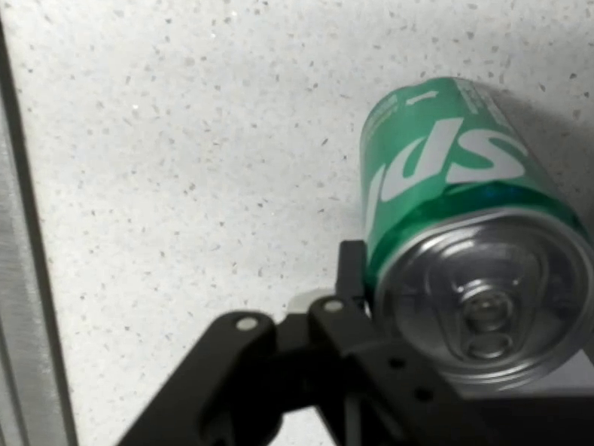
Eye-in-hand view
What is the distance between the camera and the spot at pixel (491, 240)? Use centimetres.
Around 12.5 centimetres.
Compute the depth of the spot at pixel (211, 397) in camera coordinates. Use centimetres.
That's 9.7 centimetres.
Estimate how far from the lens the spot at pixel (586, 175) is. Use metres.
Its depth is about 0.219 metres.
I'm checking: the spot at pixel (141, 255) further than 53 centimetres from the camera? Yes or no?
no
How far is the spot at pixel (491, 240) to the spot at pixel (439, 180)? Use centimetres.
Estimated: 2.1 centimetres.
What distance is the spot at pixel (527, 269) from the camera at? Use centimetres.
The depth is 12.7 centimetres.
